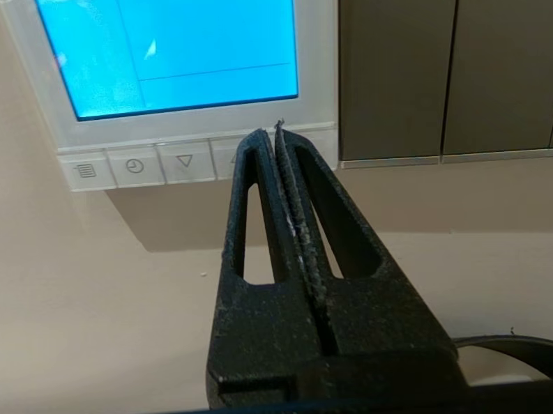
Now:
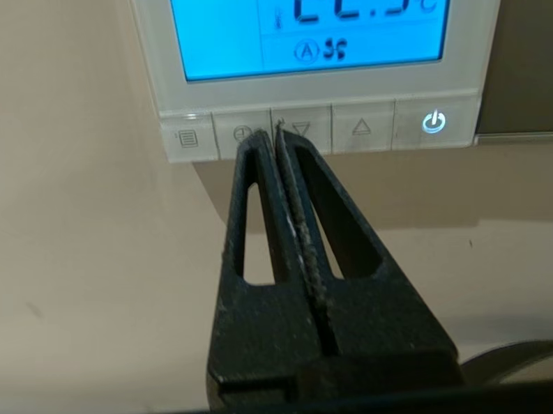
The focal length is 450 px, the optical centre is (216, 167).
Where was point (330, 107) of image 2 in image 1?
[208, 141]
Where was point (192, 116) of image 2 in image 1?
[87, 151]
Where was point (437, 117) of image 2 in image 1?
hidden
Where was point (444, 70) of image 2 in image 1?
[302, 106]
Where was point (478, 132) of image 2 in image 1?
[341, 159]
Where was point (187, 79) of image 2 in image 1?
[78, 119]
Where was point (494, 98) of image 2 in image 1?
[350, 130]
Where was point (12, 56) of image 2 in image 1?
out of view
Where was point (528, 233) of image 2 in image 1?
[416, 243]
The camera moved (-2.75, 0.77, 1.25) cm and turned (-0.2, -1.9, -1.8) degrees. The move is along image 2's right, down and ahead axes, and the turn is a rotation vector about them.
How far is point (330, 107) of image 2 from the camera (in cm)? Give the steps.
Match in image 1: (208, 141)
Lens distortion: small
Without the rotation = (208, 141) rotated by (0.2, 1.9, 1.8) degrees = (224, 139)
Parallax in x = 224 - 330 = -106 px
Pixels from centre = 224 - 216 = 8 px
Depth = (focal length · move right - pixels from centre · move ahead) / parallax = (450 · (-2.75) - 8 · 1.25) / (-106) = (-1237.5 - 10) / (-106) = -1247.5 / (-106) = 11.8 cm
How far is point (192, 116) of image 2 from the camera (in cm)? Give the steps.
Match in image 1: (87, 151)
Lens distortion: small
Without the rotation = (87, 151) rotated by (0.2, 1.9, 1.8) degrees = (104, 146)
Parallax in x = 104 - 192 = -88 px
Pixels from centre = 104 - 216 = -112 px
Depth = (focal length · move right - pixels from centre · move ahead) / parallax = (450 · (-2.75) - (-112) · 1.25) / (-88) = (-1237.5 - (-140)) / (-88) = -1097.5 / (-88) = 12.5 cm
